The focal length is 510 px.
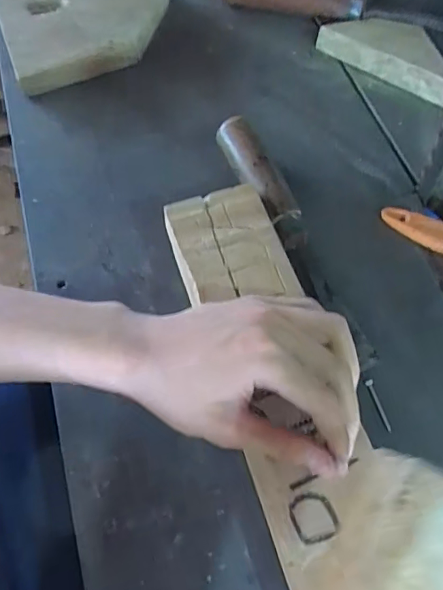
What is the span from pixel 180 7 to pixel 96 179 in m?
0.225

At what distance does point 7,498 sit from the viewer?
34.7 centimetres

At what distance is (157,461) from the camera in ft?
1.098

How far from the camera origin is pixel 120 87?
49.7 cm

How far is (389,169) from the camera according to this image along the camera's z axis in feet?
1.430

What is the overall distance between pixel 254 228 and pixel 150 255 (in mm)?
87

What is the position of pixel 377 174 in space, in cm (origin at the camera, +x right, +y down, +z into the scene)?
(13.2, -10.2, 43.3)

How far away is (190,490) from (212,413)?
85mm

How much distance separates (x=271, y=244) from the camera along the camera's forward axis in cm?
36.3

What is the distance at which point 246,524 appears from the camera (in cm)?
31.3

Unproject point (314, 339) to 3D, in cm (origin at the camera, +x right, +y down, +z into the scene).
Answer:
(5.2, 2.5, 28.4)

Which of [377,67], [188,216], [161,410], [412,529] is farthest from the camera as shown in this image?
[377,67]

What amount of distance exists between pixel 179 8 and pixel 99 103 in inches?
5.46

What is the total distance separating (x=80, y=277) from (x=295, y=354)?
0.191 m

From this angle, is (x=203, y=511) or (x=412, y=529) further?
(x=203, y=511)

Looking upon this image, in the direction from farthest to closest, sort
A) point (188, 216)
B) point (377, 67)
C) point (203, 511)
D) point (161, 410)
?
point (377, 67), point (188, 216), point (203, 511), point (161, 410)

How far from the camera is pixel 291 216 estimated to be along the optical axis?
0.386m

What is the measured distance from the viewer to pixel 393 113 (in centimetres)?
46.7

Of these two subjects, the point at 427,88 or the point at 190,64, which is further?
the point at 190,64

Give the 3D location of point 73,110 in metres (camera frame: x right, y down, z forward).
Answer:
(-0.141, -0.175, 0.479)

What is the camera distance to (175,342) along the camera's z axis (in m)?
0.280

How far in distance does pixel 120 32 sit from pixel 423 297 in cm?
37.1

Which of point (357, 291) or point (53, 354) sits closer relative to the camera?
point (53, 354)
